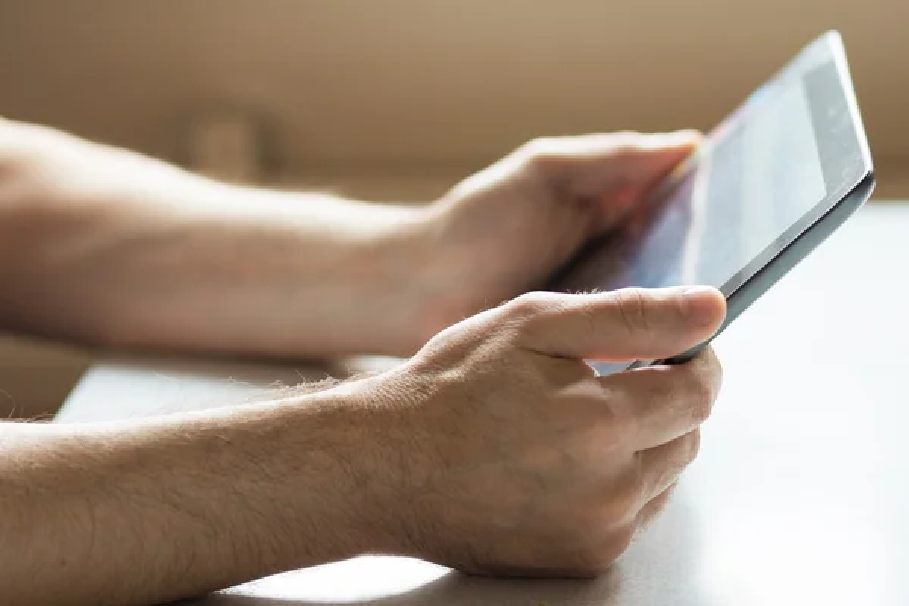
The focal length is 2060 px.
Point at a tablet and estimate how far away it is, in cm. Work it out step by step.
Pixel: (744, 196)
Endpoints: (593, 362), (853, 102)
Size in the image = sqrt((853 - 593)^2 + (362 - 102)^2) = 368 px
Actual size: about 13.0 cm
Depth = focal length * actual size / size in the image = 2060 * 13.0 / 368 = 72.8 cm
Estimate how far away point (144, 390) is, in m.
0.78
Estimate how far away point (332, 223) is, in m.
0.84
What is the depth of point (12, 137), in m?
0.86
